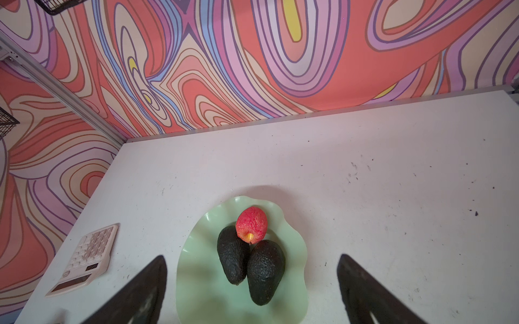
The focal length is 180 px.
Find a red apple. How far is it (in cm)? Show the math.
Pixel: (251, 224)
Edge pixels: (237, 219), (267, 230)
Size in pixels = √((267 - 237)² + (230 - 219)²) = 32 px
Physical size ≈ 5.4 cm
Distance = focal length × physical size / size in pixels = 180 × 5.4 / 32 = 30.4 cm
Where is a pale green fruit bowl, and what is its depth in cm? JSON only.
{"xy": [196, 283], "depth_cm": 32.7}
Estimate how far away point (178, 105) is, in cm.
59.7
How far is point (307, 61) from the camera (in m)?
0.434
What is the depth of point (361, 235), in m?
0.318
